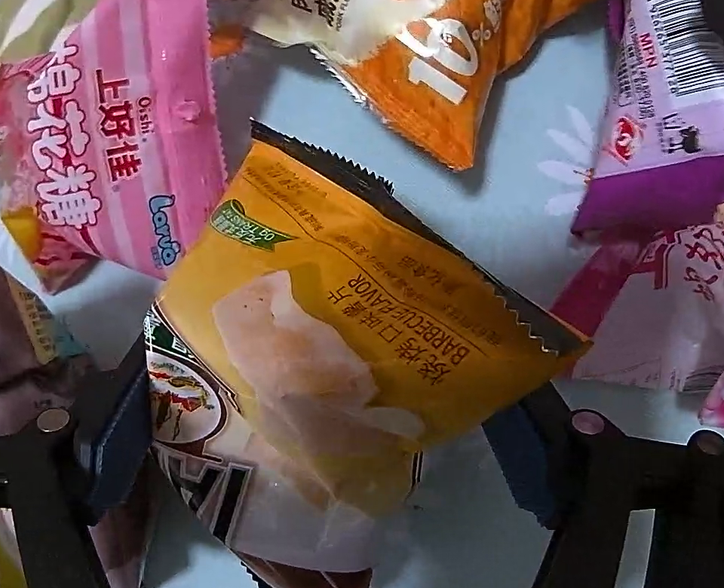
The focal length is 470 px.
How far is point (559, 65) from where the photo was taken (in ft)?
0.499

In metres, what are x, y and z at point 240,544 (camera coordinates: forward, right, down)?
(0.086, -0.024, 0.055)

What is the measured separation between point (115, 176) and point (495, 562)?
18.4cm

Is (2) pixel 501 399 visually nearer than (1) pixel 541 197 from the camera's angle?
Yes

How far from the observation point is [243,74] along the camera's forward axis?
17.5 cm

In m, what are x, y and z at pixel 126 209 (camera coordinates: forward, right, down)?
(0.137, -0.078, -0.026)

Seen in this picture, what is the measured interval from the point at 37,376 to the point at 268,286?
85 millimetres

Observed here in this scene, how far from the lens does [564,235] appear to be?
147mm

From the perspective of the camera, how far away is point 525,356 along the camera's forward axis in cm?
7.4

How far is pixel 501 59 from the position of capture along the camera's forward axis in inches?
5.15

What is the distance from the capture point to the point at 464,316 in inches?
3.07

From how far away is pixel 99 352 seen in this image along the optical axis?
17.1 centimetres

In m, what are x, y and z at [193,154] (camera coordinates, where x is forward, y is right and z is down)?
(0.143, -0.056, -0.046)

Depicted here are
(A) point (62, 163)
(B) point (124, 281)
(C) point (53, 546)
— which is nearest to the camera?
(C) point (53, 546)

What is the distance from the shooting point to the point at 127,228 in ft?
0.457

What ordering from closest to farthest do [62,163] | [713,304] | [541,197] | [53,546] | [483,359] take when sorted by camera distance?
[53,546] < [483,359] < [713,304] < [62,163] < [541,197]

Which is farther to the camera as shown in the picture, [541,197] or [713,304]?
[541,197]

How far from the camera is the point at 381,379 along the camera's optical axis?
0.079m

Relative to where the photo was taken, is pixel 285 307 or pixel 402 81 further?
pixel 402 81

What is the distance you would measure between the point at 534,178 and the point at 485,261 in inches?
1.37

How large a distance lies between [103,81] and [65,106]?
0.015 metres

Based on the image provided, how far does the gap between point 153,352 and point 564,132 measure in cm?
15.0
